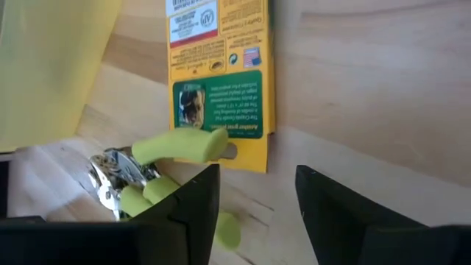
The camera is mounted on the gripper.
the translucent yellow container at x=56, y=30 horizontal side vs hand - left
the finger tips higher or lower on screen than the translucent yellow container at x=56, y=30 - lower
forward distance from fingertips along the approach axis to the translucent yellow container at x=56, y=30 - 107 mm
